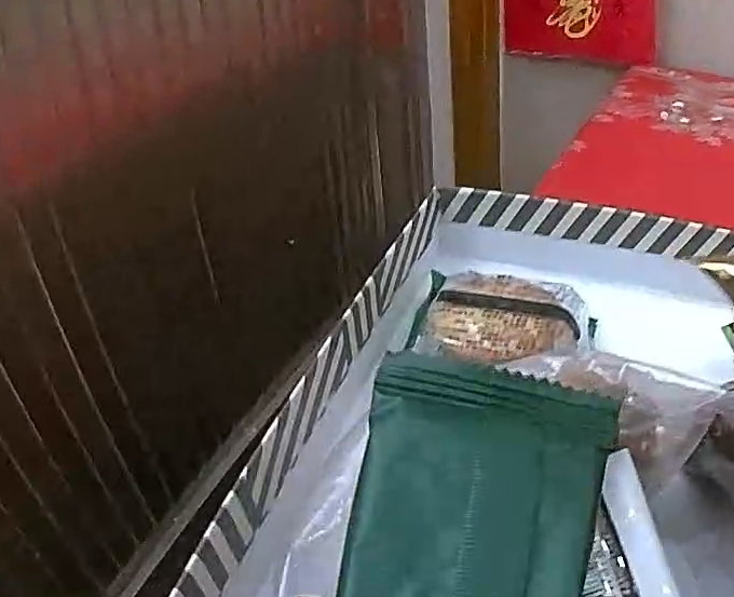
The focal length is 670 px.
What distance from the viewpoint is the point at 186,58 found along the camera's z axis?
399 millimetres

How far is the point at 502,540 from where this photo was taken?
0.113 meters

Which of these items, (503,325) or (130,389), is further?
(130,389)

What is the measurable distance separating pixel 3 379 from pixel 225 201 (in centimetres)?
20.5

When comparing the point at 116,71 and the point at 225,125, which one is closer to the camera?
the point at 116,71

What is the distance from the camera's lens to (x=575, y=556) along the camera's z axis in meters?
0.110

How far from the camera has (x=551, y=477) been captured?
12.0cm

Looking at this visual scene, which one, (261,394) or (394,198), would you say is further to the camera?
(394,198)

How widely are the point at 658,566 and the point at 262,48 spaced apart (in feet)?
1.458

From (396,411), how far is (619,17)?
2.182 ft

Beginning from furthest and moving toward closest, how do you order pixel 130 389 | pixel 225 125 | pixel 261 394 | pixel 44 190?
pixel 261 394 → pixel 225 125 → pixel 130 389 → pixel 44 190

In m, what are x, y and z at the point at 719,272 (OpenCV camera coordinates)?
(0.069, -0.008, 0.119)

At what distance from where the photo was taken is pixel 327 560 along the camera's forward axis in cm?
18.0

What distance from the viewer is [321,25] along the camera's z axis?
0.520 m

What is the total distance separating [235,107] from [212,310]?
0.146m

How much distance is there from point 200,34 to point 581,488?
0.388 metres

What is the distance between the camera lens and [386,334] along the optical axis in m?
0.241

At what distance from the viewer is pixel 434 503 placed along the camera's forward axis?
0.119 metres

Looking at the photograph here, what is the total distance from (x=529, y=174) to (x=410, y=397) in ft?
2.385

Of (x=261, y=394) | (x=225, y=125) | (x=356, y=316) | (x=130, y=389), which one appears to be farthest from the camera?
(x=261, y=394)

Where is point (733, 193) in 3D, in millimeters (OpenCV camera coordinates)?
(225, -77, 371)

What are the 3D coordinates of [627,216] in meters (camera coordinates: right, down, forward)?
(0.108, -0.038, 0.265)

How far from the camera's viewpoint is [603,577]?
115 millimetres
